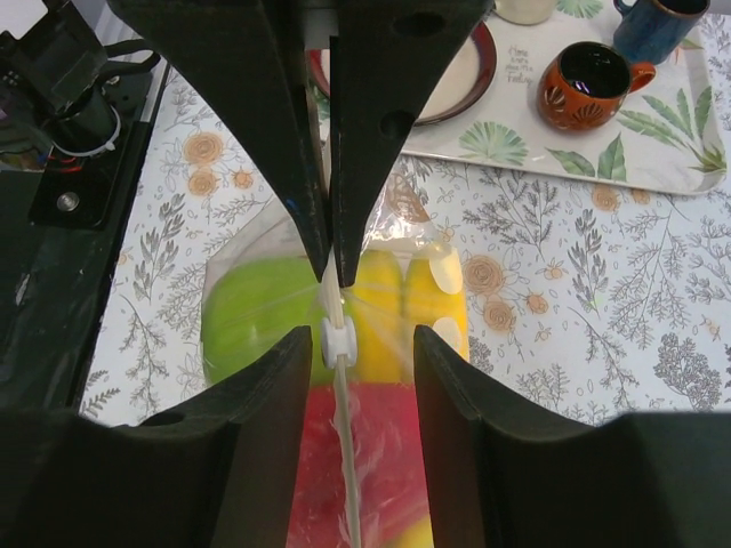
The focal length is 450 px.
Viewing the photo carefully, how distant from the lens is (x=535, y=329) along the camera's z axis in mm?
401

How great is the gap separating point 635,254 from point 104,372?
19.49 inches

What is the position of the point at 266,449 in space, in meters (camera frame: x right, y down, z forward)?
(-0.018, 0.031, 0.082)

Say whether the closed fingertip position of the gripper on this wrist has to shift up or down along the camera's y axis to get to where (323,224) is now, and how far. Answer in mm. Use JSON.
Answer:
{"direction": "up", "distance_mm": 36}

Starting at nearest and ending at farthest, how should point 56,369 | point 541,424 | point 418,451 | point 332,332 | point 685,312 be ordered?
point 541,424, point 332,332, point 418,451, point 56,369, point 685,312

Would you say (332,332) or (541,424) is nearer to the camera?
(541,424)

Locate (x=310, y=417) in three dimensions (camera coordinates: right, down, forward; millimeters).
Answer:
(-22, 55, 180)

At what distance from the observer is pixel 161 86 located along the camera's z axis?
18.99 inches

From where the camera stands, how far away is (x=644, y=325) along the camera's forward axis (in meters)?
0.408

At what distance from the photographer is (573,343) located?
39.9 cm

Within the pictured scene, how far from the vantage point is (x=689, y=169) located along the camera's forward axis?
46.7 cm

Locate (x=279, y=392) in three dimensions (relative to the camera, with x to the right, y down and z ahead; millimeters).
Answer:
(-18, 24, 94)

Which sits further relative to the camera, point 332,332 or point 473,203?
point 473,203

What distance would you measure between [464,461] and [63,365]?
405mm

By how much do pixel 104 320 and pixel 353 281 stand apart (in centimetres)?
31.6

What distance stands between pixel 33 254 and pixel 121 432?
1.512 ft

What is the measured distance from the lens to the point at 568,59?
0.443 metres

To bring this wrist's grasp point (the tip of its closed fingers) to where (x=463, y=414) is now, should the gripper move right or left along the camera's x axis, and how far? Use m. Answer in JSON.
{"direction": "right", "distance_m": 0.018}

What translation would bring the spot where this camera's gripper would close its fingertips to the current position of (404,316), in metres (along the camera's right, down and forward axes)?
(0.020, -0.001, 0.062)

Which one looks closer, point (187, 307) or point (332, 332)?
point (332, 332)

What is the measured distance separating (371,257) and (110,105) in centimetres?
36.7

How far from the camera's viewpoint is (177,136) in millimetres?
455

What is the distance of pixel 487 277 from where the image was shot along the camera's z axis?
41.7 centimetres

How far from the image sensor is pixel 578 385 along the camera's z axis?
385 mm

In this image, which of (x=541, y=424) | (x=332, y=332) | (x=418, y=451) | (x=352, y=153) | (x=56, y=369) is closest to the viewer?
(x=541, y=424)

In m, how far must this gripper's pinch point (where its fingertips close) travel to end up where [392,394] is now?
0.056

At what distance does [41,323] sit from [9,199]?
0.444ft
